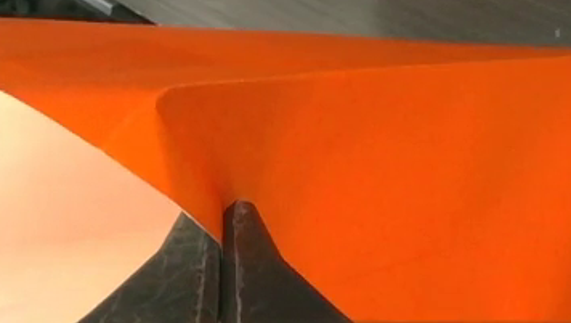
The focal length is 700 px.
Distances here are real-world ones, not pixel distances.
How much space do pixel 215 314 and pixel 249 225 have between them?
0.032 meters

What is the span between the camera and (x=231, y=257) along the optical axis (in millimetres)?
103

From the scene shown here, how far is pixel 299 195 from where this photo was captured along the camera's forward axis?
15.8 cm

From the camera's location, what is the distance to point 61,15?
59.5 centimetres

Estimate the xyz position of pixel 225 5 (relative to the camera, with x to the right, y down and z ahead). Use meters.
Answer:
(-0.047, -0.119, 0.524)

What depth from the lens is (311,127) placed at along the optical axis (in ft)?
0.519

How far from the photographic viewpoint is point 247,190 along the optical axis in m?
0.145

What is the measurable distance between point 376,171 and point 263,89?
4.5cm

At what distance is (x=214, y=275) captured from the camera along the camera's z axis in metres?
0.097

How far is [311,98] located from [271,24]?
1.192ft

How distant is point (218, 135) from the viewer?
139mm

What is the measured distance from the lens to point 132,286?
0.090m

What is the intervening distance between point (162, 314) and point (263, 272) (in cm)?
1.9

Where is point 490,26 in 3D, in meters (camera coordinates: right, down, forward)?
(0.124, -0.083, 0.427)

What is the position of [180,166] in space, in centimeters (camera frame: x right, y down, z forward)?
(-2.0, 0.1, 12.9)

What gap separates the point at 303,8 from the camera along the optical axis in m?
0.490
